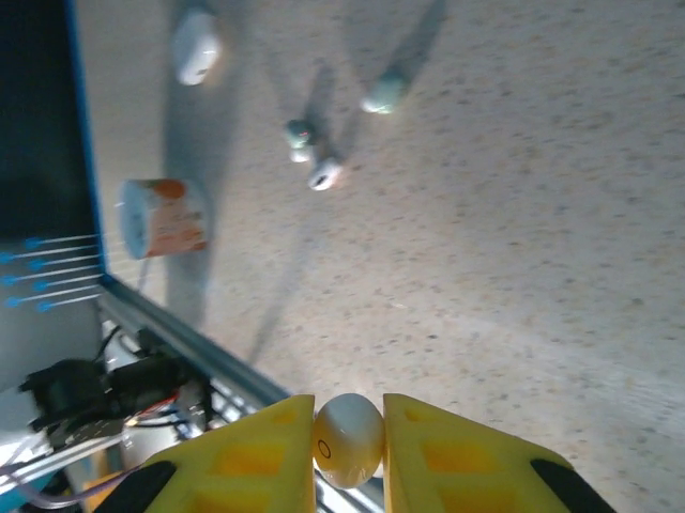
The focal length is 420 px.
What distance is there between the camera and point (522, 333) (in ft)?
0.66

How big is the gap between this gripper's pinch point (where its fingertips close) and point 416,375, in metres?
0.17

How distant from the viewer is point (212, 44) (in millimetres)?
333

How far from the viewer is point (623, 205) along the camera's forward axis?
162 millimetres

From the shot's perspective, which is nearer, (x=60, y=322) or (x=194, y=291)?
(x=194, y=291)

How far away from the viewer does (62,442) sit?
1.415 feet

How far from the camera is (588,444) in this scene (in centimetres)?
18.6

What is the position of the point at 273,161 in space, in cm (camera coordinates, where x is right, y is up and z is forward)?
(-5.3, 7.5, 31.7)

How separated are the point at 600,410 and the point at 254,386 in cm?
29.9

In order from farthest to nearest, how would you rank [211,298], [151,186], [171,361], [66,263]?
[66,263], [171,361], [211,298], [151,186]

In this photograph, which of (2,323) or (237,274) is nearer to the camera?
(237,274)

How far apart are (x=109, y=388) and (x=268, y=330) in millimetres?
235

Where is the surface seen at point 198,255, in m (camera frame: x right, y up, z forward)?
(-0.152, 0.005, 0.436)

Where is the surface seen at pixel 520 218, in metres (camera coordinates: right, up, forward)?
(0.081, 0.019, 0.192)

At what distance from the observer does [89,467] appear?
889mm

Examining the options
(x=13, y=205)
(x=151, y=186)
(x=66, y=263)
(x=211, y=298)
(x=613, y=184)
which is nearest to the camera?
(x=613, y=184)

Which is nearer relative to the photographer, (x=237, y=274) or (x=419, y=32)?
(x=419, y=32)

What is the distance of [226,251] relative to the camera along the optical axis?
391 millimetres

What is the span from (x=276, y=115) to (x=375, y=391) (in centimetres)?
20.7

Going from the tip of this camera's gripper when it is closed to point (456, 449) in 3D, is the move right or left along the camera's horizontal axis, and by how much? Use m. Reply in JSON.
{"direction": "right", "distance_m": 0.018}

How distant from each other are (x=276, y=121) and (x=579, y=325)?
23.6cm

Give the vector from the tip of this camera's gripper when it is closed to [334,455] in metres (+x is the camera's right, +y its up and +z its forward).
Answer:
(-0.003, -0.004, -0.011)

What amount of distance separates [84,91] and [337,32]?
0.55m

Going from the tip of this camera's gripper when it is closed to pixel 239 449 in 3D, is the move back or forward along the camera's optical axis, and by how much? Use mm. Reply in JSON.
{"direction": "back", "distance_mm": 22}

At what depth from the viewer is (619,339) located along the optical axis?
17.1 cm

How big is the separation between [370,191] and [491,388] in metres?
0.13

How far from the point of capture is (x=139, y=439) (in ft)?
2.41
